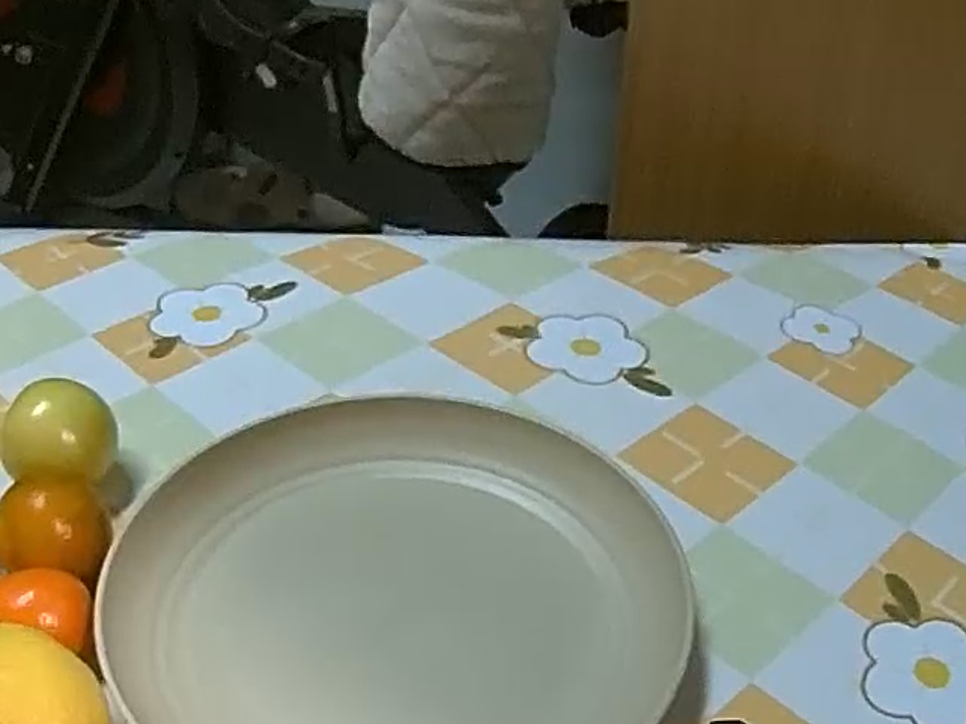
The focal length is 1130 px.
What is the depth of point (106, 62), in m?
1.313
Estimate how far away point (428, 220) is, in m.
1.214
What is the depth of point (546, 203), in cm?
136.7
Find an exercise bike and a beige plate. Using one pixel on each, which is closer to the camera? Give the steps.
Exercise bike: pixel (127, 24), depth ≈ 125.8 cm
Beige plate: pixel (385, 616), depth ≈ 37.9 cm
Comparison: 37.9 < 125.8
Answer: beige plate
